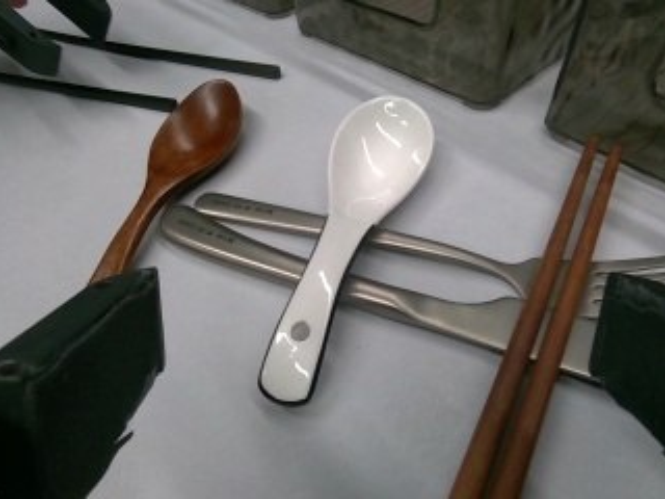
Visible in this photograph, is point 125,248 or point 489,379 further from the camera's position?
point 125,248

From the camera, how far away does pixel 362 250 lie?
0.558 ft

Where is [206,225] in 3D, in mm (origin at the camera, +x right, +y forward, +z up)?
(-50, 179, 10)

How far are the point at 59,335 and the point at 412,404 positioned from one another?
0.328ft

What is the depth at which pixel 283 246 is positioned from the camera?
0.175m

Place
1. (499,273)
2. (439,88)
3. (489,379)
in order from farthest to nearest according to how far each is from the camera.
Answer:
1. (439,88)
2. (499,273)
3. (489,379)

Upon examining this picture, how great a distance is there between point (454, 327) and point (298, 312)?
0.161ft

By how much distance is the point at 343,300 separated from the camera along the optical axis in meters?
0.153

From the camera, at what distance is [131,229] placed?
175 millimetres

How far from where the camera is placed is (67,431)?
5.6 centimetres

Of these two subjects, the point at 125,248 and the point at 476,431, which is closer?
the point at 476,431

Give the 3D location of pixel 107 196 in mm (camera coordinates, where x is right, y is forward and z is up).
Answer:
(-105, 208, 25)

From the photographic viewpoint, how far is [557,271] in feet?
0.485

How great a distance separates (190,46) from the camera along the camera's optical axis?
300 millimetres

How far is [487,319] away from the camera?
14.3 cm

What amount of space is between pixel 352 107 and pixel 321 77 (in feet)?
0.121

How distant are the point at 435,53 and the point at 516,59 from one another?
3.7 centimetres

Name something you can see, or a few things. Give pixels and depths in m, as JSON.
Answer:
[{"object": "white ceramic spoon", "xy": [348, 223], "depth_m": 0.161}, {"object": "brown chopsticks", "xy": [568, 304], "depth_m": 0.137}]
